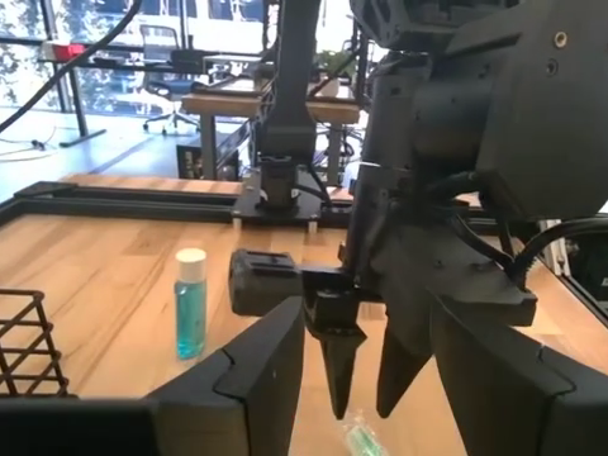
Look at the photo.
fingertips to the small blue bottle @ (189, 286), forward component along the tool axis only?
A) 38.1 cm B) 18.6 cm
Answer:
B
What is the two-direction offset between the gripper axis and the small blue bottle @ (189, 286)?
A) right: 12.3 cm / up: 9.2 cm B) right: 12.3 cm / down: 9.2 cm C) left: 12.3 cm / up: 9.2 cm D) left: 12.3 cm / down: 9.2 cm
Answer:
D
